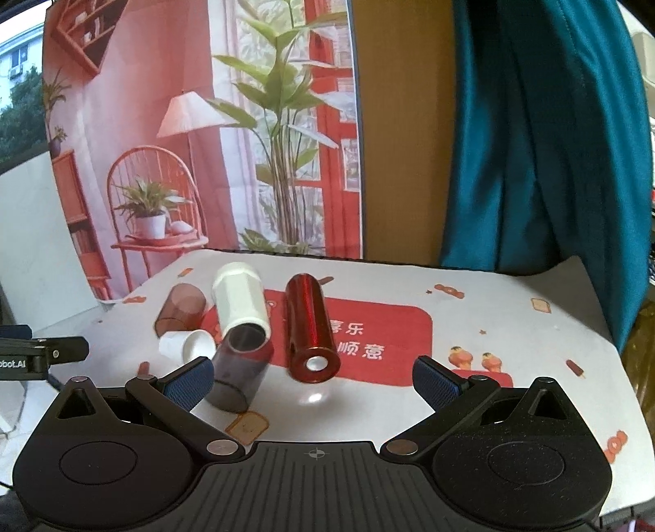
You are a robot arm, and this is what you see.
Prompt: Range to the brown translucent cup near (181, 313) (m)? Use a full sentence.
Response: Measured from the camera, the brown translucent cup near (181, 313) is 0.440 meters away.

Prompt: Could you check if point (357, 175) is closer to the camera than 1 meter?
Response: yes

Prompt: nearer the camera? point (478, 217) or the tall white faceted cup near (241, 301)
Use a full sentence.
Response: Between the tall white faceted cup near (241, 301) and point (478, 217), the nearer to the camera turns out to be the tall white faceted cup near (241, 301).

Prompt: The small white cup near (188, 345) and point (450, 281): which of them is farther from the lens? Use a full sentence.
Response: Of the small white cup near (188, 345) and point (450, 281), the one sitting further away is point (450, 281).

Prompt: distance camera the teal curtain near (552, 143)
I need it in m. Use a full sentence.
Response: The estimated depth of the teal curtain near (552, 143) from the camera is 0.324 meters.

Prompt: Compare the shiny red tumbler near (310, 327) with point (556, 272): which one is closer to the camera? Use a full sentence.
Response: Checking the shiny red tumbler near (310, 327) against point (556, 272), the one with less depth is the shiny red tumbler near (310, 327).

Prompt: Range to point (154, 161) (m)? Tell me briefly.
Response: The camera sees point (154, 161) at a depth of 0.831 meters.

